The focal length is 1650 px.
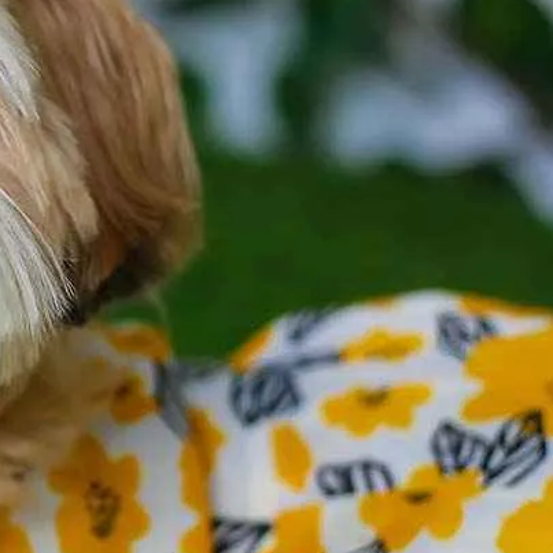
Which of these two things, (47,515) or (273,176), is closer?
(47,515)

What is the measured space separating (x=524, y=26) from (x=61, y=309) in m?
1.94

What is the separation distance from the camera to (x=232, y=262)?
2723 mm

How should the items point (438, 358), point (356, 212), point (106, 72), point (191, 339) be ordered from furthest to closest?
point (356, 212) > point (191, 339) > point (438, 358) > point (106, 72)

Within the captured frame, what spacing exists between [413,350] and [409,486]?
23 cm

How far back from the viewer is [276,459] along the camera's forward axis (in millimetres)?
1510

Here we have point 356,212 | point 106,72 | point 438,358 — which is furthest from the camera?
point 356,212

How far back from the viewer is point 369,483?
1.47m

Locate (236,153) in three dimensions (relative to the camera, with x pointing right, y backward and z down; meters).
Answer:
(-0.08, -3.20, -0.24)

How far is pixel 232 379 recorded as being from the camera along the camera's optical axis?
163 cm

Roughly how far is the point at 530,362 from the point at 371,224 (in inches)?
54.7

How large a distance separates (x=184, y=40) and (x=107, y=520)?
7.20ft

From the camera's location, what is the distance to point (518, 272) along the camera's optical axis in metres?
2.79

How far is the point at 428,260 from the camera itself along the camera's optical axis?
9.20 ft

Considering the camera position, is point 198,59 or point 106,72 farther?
point 198,59

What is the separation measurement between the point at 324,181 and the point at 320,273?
416 mm

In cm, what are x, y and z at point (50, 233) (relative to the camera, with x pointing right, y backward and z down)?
(-17, -123, -3)

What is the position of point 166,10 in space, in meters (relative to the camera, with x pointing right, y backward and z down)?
(-0.23, -3.40, -0.55)

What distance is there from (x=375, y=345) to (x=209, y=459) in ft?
0.80

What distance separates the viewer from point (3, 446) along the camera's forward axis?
52.5 inches

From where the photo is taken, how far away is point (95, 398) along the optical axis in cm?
143

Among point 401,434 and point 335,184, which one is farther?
point 335,184

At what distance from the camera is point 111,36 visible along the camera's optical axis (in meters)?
1.36
